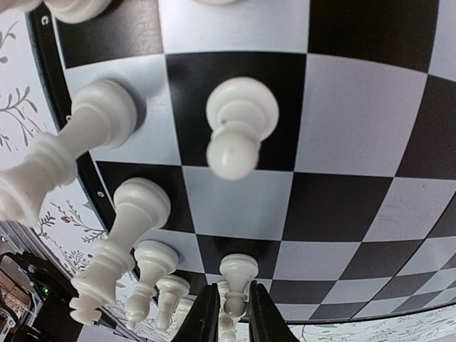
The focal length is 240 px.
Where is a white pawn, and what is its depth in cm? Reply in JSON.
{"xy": [241, 107], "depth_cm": 4.8}
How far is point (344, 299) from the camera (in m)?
0.113
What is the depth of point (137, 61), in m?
0.051
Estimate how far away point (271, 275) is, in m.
0.101
